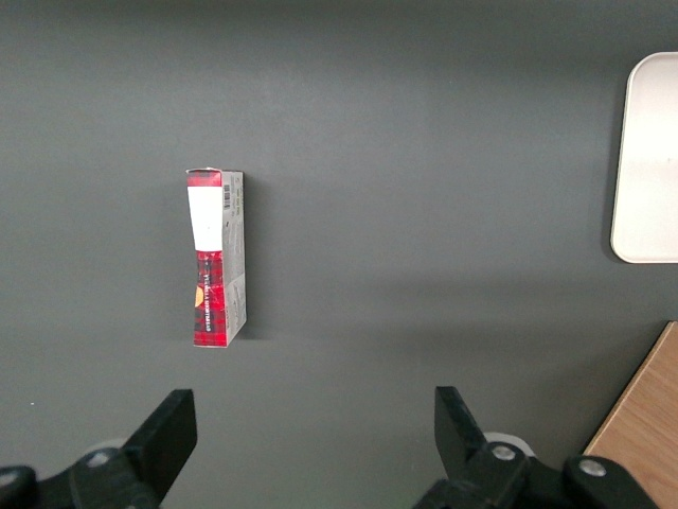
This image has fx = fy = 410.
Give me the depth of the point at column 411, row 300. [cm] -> 55.9 centimetres
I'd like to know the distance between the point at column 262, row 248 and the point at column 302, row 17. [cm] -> 28.7 centimetres
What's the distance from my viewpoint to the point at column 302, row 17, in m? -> 0.489 metres
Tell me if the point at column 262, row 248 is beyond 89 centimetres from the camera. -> no
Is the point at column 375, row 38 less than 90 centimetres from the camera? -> yes
